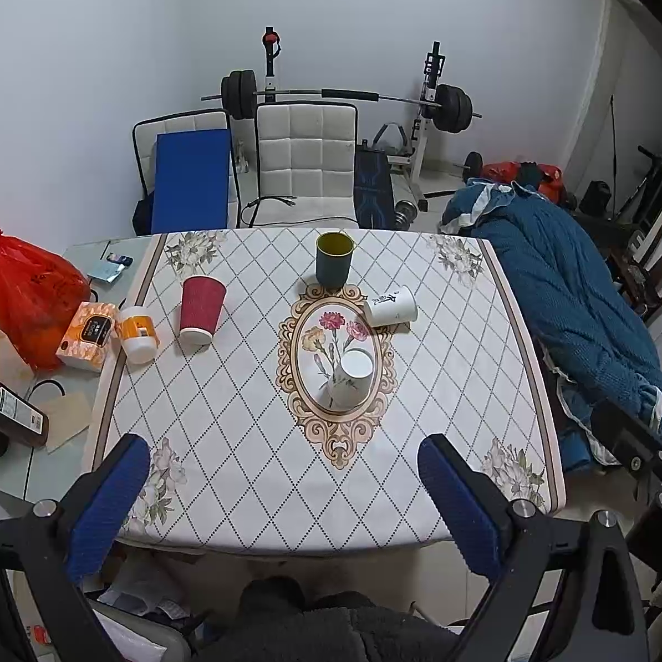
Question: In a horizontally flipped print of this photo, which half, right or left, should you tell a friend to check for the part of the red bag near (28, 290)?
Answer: Right

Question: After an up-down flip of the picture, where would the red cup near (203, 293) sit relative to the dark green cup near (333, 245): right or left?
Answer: Left

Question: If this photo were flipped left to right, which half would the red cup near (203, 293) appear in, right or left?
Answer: Right

